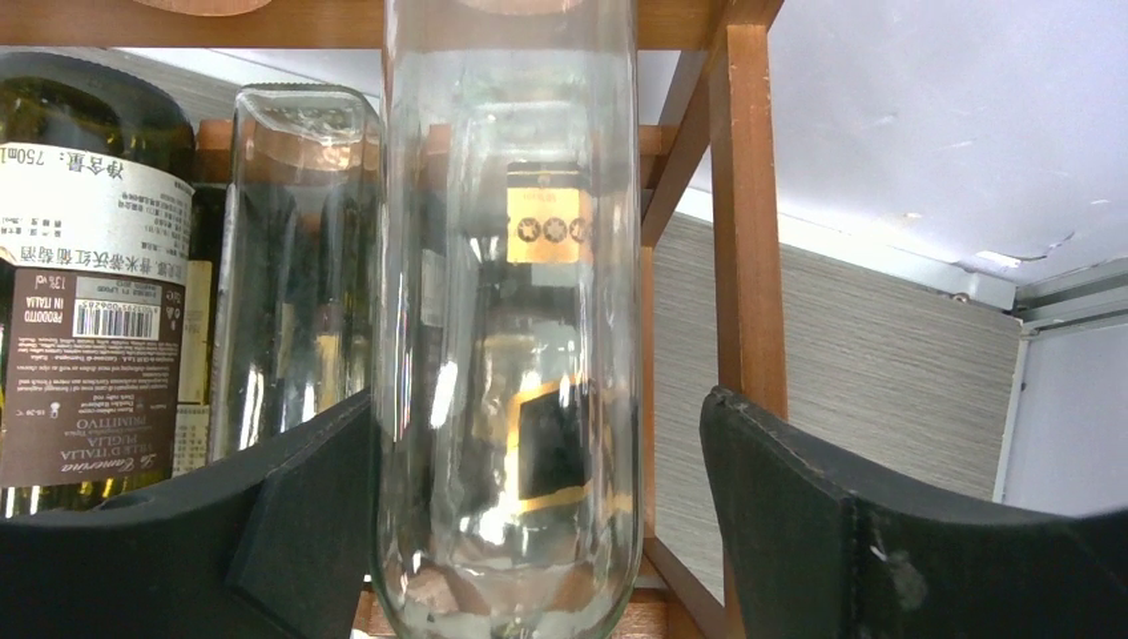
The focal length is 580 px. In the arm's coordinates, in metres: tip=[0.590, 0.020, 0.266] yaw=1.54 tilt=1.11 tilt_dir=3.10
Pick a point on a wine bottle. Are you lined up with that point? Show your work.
Wine bottle: at (96, 129)
Spot straight below the gripper: (545, 396)
Gap right in the image ≈ -0.172 m
Gap up in the image ≈ 0.108 m
Image right, in the arm's axes = (cos(yaw), sin(yaw)) = (cos(1.54), sin(1.54)) = (0.031, 1.000)
Image up, in the arm's axes = (-sin(yaw), cos(yaw)) = (-1.000, 0.031)
Move = gap right · image right + gap up · image up = -0.172 · (0.031, 1.000) + 0.108 · (-1.000, 0.031) = (-0.113, -0.169) m
New position = tip + move = (0.590, 0.020) + (-0.113, -0.169) = (0.477, -0.149) m
Distance to move = √((-0.113)² + (-0.169)²) = 0.203 m
Lined up (within 0.02 m)? 0.203 ≥ 0.02, so no
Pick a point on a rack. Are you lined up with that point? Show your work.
Rack: at (718, 100)
Spot straight below the gripper: (545, 396)
Gap right in the image ≈ 0.051 m
Gap up in the image ≈ 0.087 m
Image right, in the arm's axes = (cos(yaw), sin(yaw)) = (cos(1.54), sin(1.54)) = (0.031, 1.000)
Image up, in the arm's axes = (-sin(yaw), cos(yaw)) = (-1.000, 0.031)
Move = gap right · image right + gap up · image up = 0.051 · (0.031, 1.000) + 0.087 · (-1.000, 0.031) = (-0.085, 0.054) m
New position = tip + move = (0.590, 0.020) + (-0.085, 0.054) = (0.505, 0.074) m
Distance to move = √((-0.085)² + 0.054²) = 0.101 m
Lined up (within 0.02 m)? 0.101 ≥ 0.02, so no
